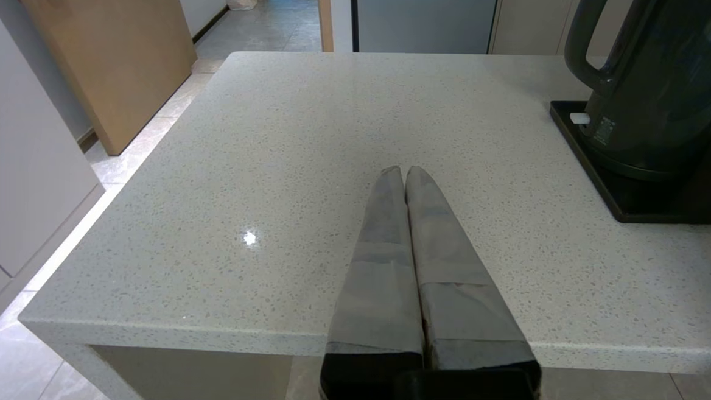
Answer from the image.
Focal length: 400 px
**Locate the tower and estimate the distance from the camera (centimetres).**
I can't see the tower here.

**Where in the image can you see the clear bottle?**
I can't tell, because I don't see any clear bottle.

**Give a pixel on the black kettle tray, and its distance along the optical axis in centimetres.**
(592, 165), 46.4 cm

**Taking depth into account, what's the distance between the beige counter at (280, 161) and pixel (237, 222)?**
Somewhere around 11.5 cm.

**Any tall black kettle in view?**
yep

